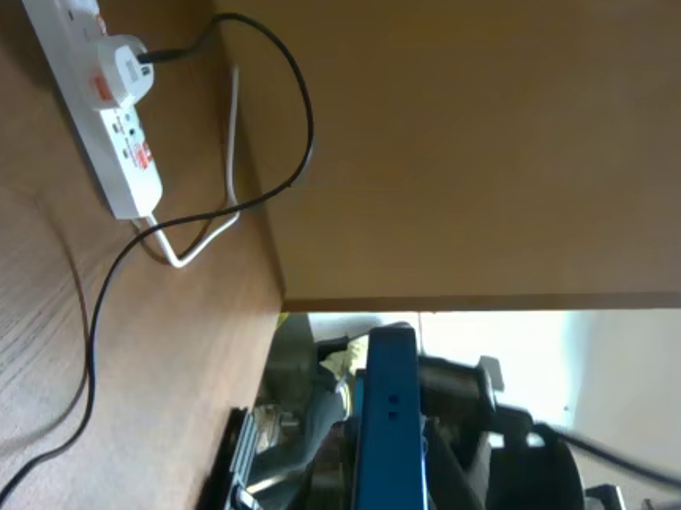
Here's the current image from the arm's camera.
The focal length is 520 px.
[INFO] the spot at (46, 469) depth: 38.0 cm
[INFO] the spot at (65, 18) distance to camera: 40.7 cm
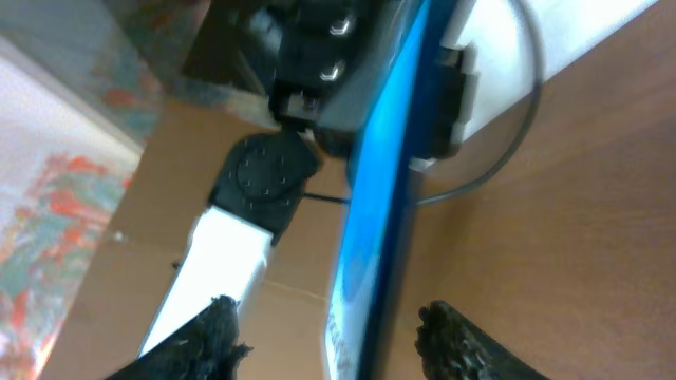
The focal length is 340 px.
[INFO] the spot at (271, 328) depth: 84.2 cm
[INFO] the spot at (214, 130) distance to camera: 90.9 cm
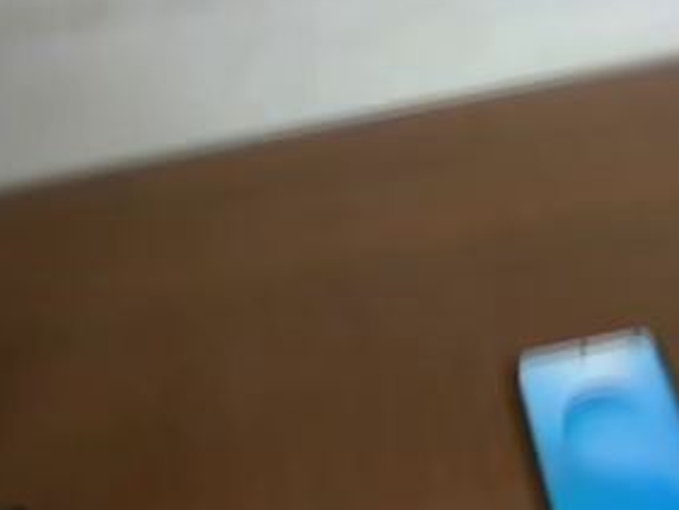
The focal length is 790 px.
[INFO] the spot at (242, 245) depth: 54.2 cm
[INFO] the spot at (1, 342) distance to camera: 53.0 cm
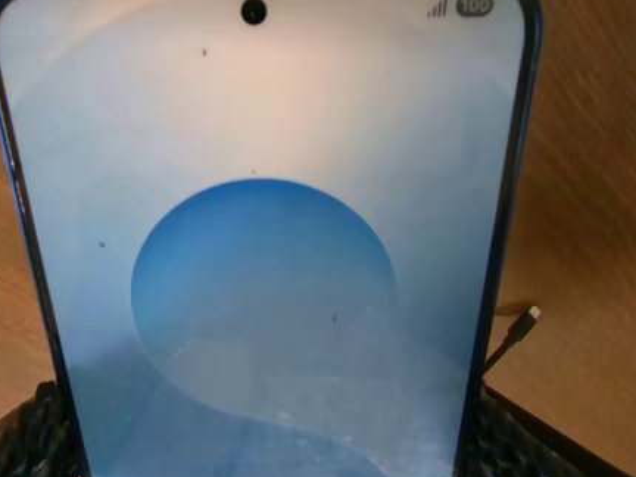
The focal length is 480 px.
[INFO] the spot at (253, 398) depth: 8.4 cm
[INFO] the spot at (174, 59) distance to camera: 6.4 cm
